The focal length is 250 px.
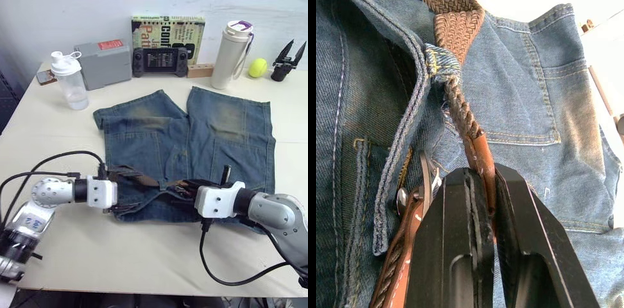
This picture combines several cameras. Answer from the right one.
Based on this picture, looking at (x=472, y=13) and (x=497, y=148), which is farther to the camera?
(x=497, y=148)

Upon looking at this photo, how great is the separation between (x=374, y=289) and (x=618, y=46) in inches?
22.77

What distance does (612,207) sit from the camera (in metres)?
0.299

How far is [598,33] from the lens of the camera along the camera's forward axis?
1.649 ft

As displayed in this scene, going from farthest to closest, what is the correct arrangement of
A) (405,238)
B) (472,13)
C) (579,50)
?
1. (579,50)
2. (472,13)
3. (405,238)

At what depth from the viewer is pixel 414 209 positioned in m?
0.106

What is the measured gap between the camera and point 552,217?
0.067m

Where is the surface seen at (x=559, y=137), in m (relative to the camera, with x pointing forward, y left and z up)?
(0.304, -0.107, 0.020)

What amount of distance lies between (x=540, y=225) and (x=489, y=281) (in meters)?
0.019

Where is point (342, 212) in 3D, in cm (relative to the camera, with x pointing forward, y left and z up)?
(10.7, 5.5, -2.5)

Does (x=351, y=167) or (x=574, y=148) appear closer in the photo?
(x=351, y=167)

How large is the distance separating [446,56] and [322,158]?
70mm

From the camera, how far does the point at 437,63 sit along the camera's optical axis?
10.5cm

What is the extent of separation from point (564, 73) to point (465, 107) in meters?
0.254

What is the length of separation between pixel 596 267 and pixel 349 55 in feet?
0.912

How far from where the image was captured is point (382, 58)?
14.0 centimetres

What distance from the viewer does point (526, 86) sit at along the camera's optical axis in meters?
0.284

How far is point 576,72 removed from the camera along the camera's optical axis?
298mm

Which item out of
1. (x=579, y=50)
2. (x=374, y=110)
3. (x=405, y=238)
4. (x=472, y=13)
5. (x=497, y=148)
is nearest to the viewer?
(x=405, y=238)

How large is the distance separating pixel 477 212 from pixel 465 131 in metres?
0.030

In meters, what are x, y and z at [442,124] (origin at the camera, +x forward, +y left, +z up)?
(0.132, 0.014, 0.016)

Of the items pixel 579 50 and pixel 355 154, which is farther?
pixel 579 50

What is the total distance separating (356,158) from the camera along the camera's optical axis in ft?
0.381
